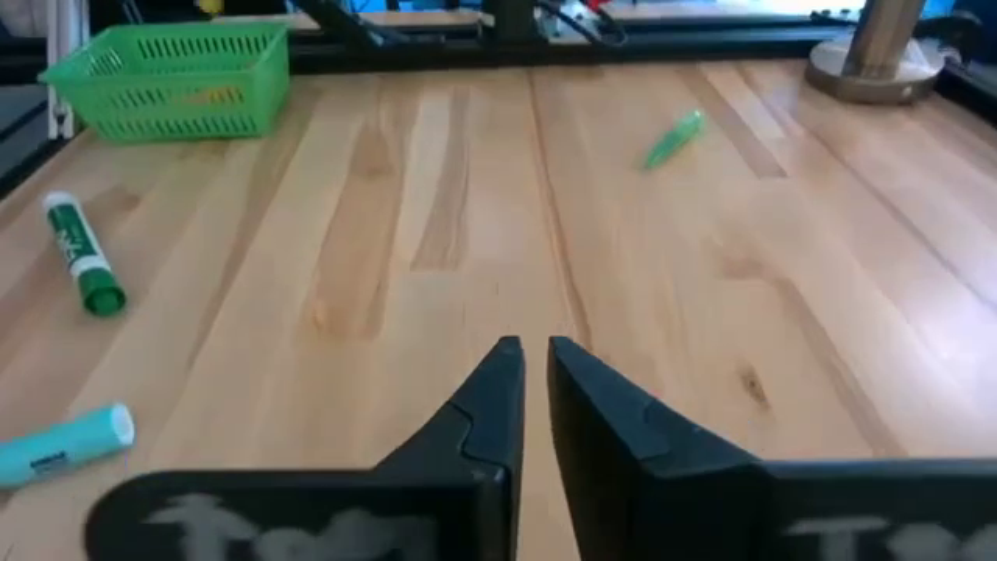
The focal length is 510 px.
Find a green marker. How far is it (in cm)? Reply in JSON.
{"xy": [91, 273], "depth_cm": 26.5}
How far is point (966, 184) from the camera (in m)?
0.33
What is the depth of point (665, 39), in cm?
48.2
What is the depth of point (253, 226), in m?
0.32
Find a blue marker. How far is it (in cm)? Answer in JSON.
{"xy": [39, 454], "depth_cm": 19.4}
